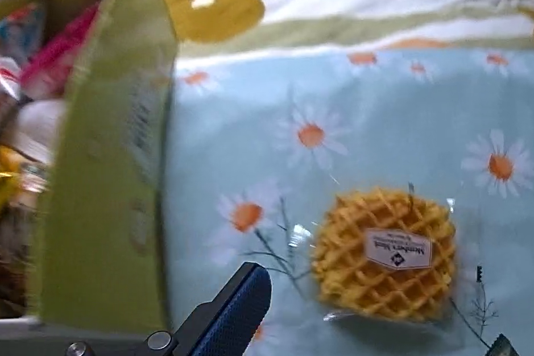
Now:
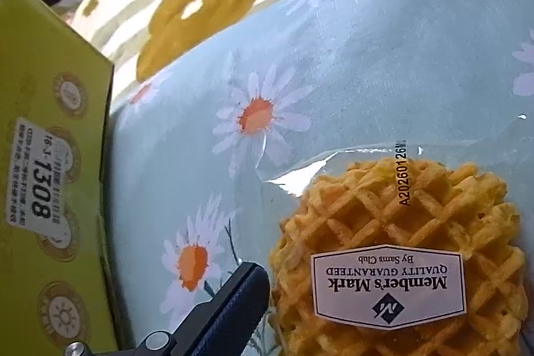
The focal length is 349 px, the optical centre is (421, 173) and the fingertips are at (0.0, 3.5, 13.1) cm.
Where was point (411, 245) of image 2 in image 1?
[410, 232]
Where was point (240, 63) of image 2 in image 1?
[298, 94]
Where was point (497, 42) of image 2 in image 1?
[458, 135]
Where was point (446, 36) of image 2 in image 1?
[431, 122]
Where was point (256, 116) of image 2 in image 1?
[311, 136]
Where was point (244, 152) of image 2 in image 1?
[300, 155]
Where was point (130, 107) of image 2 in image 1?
[187, 84]
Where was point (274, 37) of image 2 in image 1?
[324, 85]
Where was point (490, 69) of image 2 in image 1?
[451, 149]
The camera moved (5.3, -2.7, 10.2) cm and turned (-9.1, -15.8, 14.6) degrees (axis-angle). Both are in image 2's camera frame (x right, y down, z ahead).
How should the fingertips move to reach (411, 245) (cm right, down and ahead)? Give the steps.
Match in image 1: (410, 232)
Lens distortion: small
With the camera's turn undone = (410, 232) rotated by (9.1, 15.8, -14.6) degrees = (515, 166)
Disparity in x = 515 - 411 = 104 px
Pixels from centre = 515 - 421 = 94 px
Depth = (focal length · move right - pixels from centre · move ahead) / disparity = (349 · 5.3 - 94 · 10.2) / 104 = (1849.7 - 958.8) / 104 = 890.9 / 104 = 8.6 cm
Right of the camera = (x - centre x) · depth / focal length = (411 - 421) · 8.6 / 349 = -0.2 cm
Down from the camera = (y - centre y) · depth / focal length = (245 - 173) · 8.6 / 349 = 1.8 cm
From the fingertips = (right, down, depth) - fingertips = (-0.2, 1.8, 8.6) - (0.0, 3.5, 13.1) = (-0.2, -1.7, -4.5) cm
Between the fingers? no
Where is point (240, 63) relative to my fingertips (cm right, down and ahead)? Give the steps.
Match in image 1: (298, 94)
Lens distortion: too large to triangulate
Depth ≈ 16.7 cm
Right of the camera ≈ -10.0 cm
Down from the camera ≈ -6.0 cm
From the fingertips = (right, down, depth) - fingertips = (-10.0, -6.0, 16.7) - (0.0, 3.5, 13.1) = (-10.0, -9.5, 3.6) cm
Between the fingers? no
